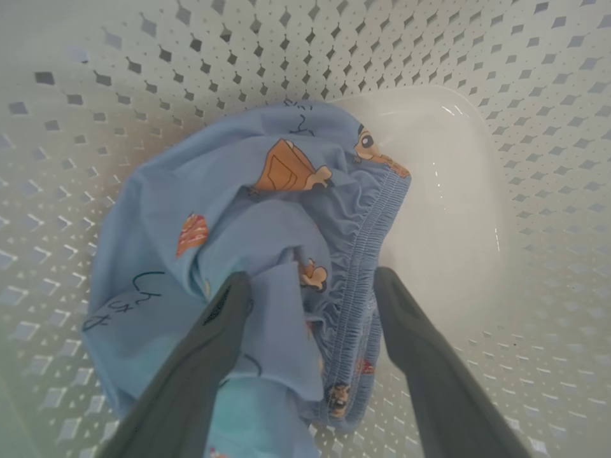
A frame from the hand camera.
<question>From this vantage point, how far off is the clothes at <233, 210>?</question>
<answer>Estimated at 0.123 m.</answer>
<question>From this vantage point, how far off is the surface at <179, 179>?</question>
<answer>Estimated at 0.132 m.</answer>
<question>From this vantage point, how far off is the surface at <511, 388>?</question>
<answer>Estimated at 0.169 m.</answer>
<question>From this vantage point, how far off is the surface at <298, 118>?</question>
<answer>Estimated at 0.150 m.</answer>
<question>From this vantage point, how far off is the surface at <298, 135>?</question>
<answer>Estimated at 0.153 m.</answer>
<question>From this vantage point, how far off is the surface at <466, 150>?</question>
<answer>Estimated at 0.195 m.</answer>
